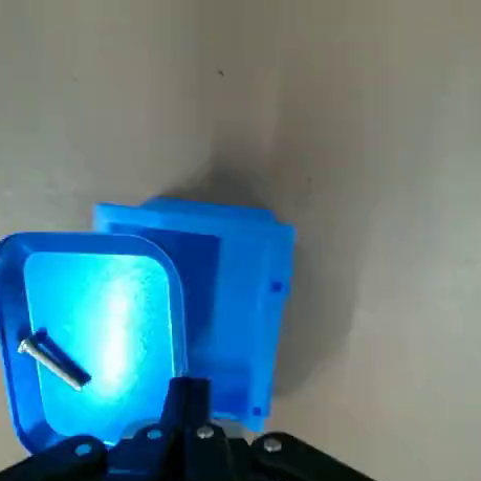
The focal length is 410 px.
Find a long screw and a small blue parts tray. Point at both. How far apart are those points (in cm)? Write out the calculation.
Long screw: pixel (53, 365), depth ≈ 19.9 cm
Small blue parts tray: pixel (104, 315), depth ≈ 19.0 cm
Difference in the image plane ≈ 3.8 cm
Depth difference = 19.9 − 19.0 = 0.9 cm
Distance = √(difference in the image plane² + depth difference²) = √(3.8² + 0.9²) = 3.9 cm
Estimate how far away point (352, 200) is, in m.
0.280
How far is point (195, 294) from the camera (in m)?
0.321
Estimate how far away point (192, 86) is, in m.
0.270
